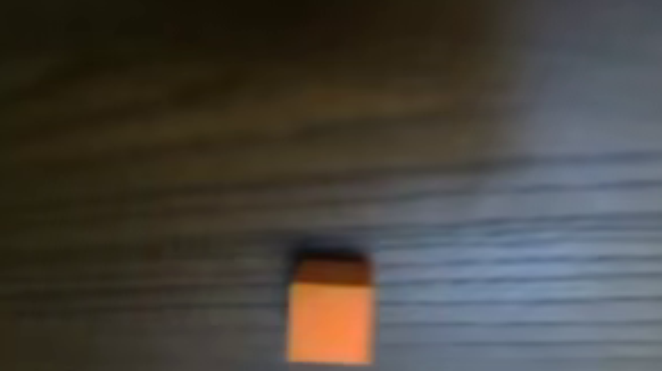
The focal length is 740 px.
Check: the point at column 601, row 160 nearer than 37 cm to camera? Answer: yep
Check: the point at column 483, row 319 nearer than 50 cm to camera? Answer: yep
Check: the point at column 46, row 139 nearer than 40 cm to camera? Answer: yep
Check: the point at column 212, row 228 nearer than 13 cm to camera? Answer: nope
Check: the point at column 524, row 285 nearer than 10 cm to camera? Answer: nope
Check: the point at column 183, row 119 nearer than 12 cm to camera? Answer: nope
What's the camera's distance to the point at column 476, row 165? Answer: Approximately 24.6 cm.
